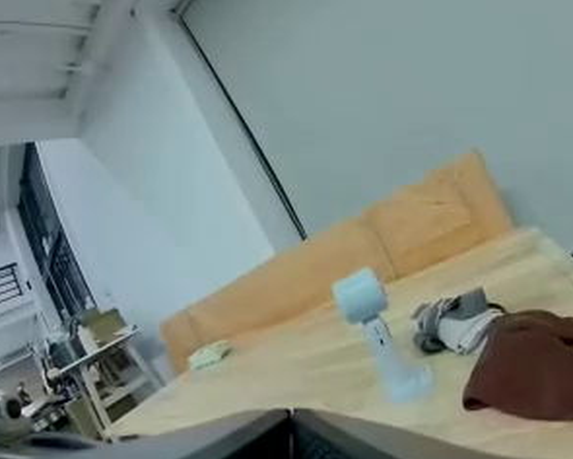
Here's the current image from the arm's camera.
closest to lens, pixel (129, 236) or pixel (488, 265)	Pixel (488, 265).
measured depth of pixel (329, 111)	1.29 m.
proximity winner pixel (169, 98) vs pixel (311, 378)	Pixel (311, 378).
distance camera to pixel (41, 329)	4.68 m.
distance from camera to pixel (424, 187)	0.89 m.
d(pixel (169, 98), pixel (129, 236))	1.02 m.
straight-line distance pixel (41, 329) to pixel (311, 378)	6.66 m.
